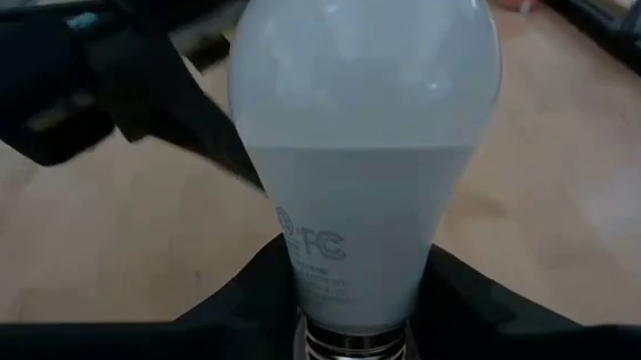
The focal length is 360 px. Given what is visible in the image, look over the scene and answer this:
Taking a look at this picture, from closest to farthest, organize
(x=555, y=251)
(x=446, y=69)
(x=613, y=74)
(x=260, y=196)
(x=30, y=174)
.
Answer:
(x=446, y=69), (x=555, y=251), (x=260, y=196), (x=30, y=174), (x=613, y=74)

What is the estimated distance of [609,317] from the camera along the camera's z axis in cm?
18.2

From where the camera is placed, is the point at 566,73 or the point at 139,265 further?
the point at 566,73

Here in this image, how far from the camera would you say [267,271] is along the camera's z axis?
0.259ft

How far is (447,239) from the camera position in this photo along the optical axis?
22.1cm

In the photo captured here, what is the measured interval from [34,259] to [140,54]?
7.24 inches

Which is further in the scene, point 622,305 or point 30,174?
point 30,174

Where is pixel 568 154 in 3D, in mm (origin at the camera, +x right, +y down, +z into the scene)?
(179, -18, 264)

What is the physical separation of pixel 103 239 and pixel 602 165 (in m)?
0.34

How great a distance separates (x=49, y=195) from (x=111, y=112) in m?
0.17

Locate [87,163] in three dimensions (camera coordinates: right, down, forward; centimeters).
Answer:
(-19.2, -1.4, 29.3)

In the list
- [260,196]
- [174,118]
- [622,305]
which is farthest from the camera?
[260,196]

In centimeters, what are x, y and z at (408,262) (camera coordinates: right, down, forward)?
(1.9, 1.8, 7.9)

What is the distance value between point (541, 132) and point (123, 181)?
325 mm

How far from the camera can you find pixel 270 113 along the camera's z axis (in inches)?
2.53

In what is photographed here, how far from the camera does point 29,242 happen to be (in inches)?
9.40

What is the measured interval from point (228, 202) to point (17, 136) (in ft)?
0.44

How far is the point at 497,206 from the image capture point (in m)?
0.23

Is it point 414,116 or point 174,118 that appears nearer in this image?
point 414,116

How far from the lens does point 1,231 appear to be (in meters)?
0.25

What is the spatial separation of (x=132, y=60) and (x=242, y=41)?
8.5 cm

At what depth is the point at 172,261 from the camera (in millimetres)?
222

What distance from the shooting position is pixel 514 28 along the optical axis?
0.40 metres
